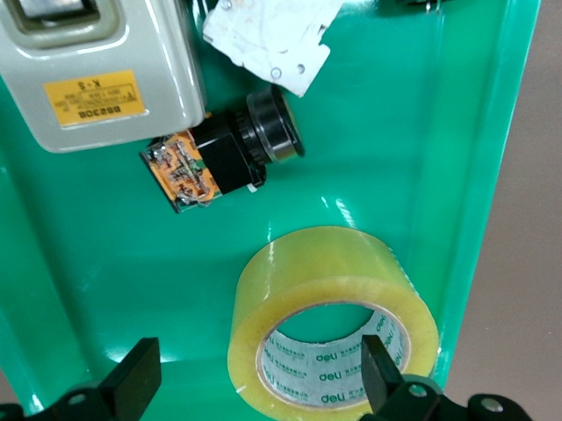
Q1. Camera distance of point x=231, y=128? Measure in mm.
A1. 142 mm

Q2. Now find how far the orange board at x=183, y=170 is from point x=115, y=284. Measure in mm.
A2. 101 mm

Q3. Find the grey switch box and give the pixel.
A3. x=97, y=66

